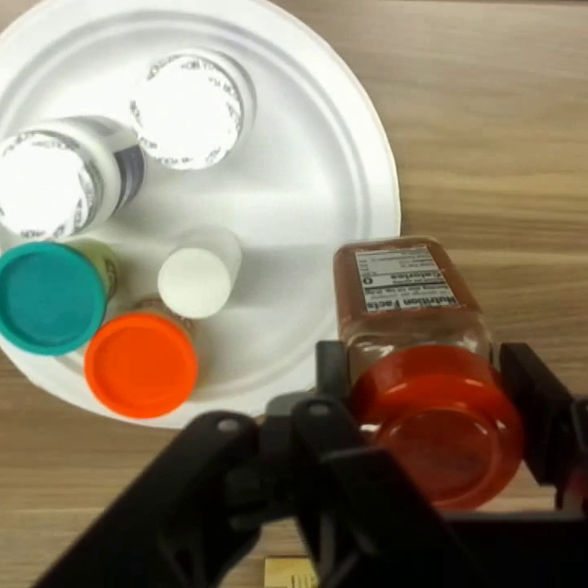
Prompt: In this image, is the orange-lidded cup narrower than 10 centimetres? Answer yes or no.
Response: yes

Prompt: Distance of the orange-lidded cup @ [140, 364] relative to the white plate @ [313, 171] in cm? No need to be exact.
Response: 13 centimetres

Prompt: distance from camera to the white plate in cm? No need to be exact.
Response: 30 centimetres

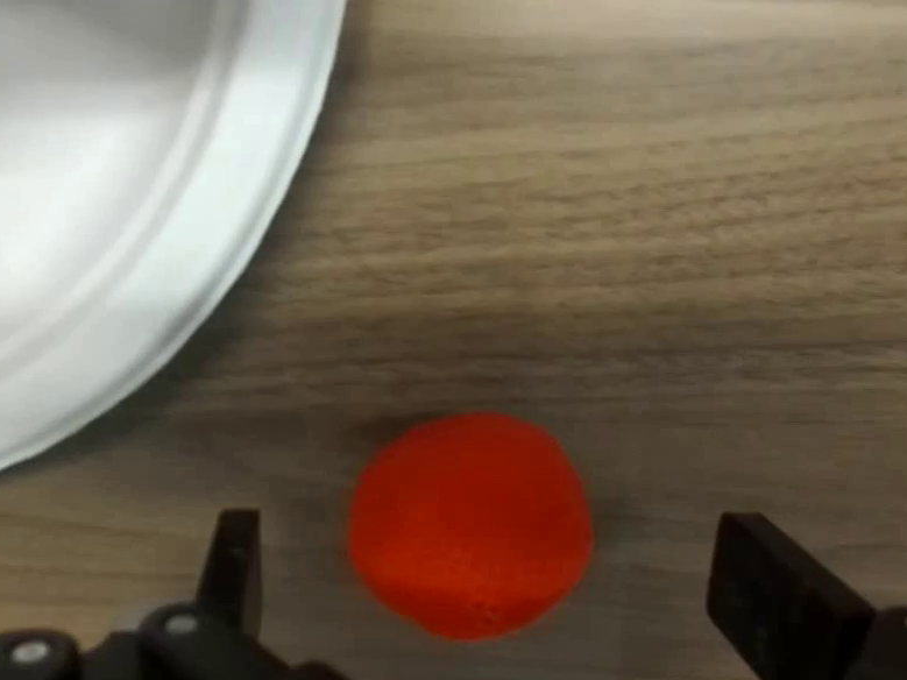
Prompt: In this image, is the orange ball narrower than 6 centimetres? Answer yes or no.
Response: yes

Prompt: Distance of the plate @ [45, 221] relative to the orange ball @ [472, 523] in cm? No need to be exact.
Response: 10 centimetres

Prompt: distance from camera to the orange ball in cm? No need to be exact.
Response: 14 centimetres

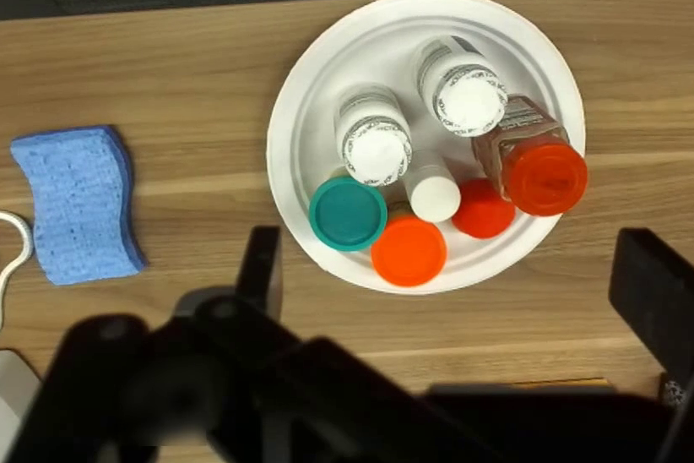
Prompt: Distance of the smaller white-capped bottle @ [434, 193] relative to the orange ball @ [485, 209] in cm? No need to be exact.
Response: 4 centimetres

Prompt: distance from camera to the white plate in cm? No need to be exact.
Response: 40 centimetres

